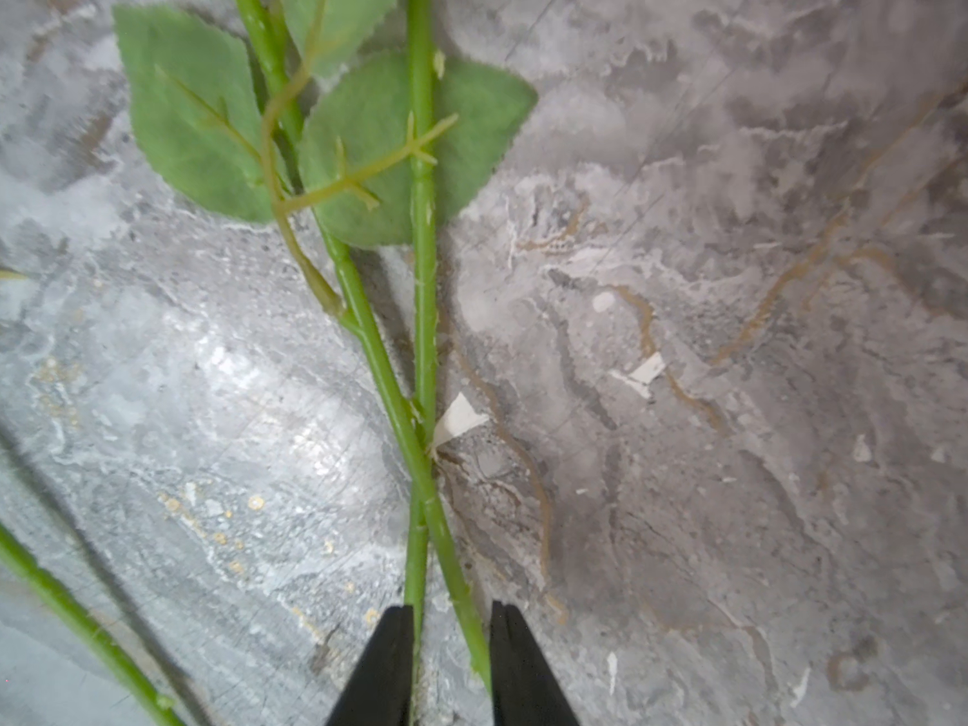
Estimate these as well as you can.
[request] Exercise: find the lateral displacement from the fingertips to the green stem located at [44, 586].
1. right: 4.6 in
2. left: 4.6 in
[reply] 2. left: 4.6 in
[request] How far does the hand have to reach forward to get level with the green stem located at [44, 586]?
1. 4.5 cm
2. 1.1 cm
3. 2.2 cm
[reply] 3. 2.2 cm
